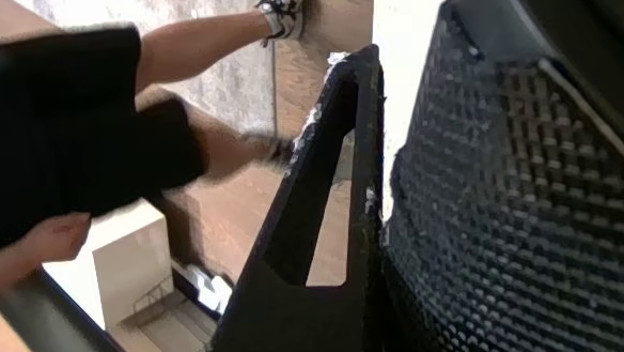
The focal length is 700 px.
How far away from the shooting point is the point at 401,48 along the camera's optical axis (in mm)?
521

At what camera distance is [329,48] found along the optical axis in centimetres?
181.4

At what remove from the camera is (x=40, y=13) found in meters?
3.017

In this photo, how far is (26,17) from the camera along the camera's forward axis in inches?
122.65

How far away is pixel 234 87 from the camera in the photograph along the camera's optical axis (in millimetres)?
2180

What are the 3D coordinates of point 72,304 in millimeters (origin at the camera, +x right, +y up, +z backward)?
(-901, -477, -2823)

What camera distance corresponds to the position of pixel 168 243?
2.657m

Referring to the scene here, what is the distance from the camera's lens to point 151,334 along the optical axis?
2742 mm

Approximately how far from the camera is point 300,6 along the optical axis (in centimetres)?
183.9

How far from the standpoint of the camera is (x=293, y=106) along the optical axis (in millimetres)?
2022
